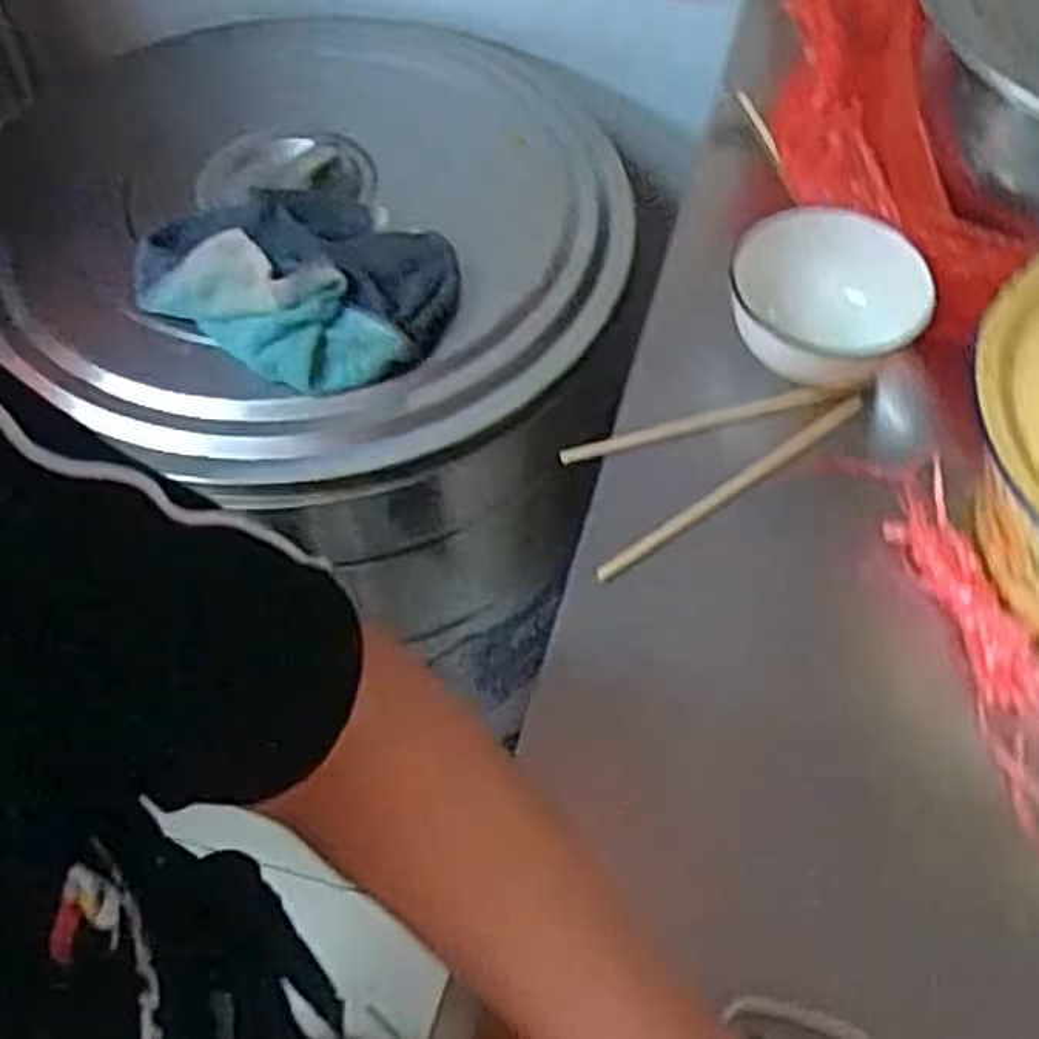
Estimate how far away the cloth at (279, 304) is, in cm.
75.3
